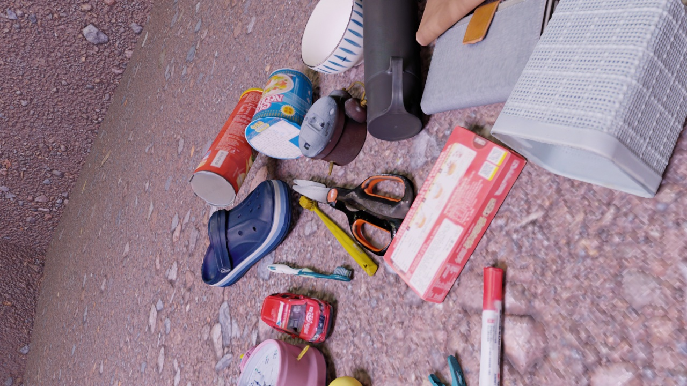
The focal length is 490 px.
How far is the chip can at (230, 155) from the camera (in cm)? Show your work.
Edges: (262, 89), (205, 202)
Real size across the line of sight ≈ 19.5 cm
Apparent size = sqrt((262 - 205)^2 + (202 - 89)^2) = 127 px
Depth = focal length * real size / apparent size = 490 * 19.5 / 127 = 75.2 cm
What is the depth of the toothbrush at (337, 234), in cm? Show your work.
Edges: (301, 196), (375, 272)
Real size across the line of sight ≈ 13.1 cm
Apparent size = sqrt((375 - 301)^2 + (272 - 196)^2) = 106 px
Depth = focal length * real size / apparent size = 490 * 13.1 / 106 = 60.6 cm
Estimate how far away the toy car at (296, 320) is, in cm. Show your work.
Edges: (262, 305), (331, 325)
Real size across the line of sight ≈ 8.8 cm
Apparent size = sqrt((331 - 262)^2 + (325 - 305)^2) = 72 px
Depth = focal length * real size / apparent size = 490 * 8.8 / 72 = 59.9 cm
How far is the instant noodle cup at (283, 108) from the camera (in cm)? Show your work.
Edges: (288, 68), (271, 157)
Real size across the line of sight ≈ 13.5 cm
Apparent size = sqrt((288 - 271)^2 + (157 - 68)^2) = 91 px
Depth = focal length * real size / apparent size = 490 * 13.5 / 91 = 72.7 cm
